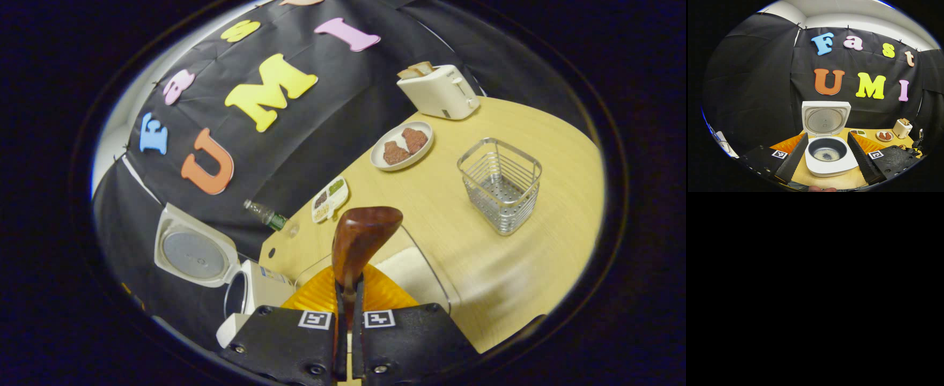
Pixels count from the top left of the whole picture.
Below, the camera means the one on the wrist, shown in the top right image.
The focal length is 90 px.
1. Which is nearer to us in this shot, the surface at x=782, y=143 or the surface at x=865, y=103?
the surface at x=782, y=143
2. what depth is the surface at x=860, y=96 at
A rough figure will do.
79 centimeters
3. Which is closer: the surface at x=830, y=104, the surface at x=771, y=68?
the surface at x=830, y=104
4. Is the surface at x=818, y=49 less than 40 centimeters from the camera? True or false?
false
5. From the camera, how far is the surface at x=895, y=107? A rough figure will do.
63 centimeters
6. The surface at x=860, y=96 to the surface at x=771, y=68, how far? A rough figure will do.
93 centimeters
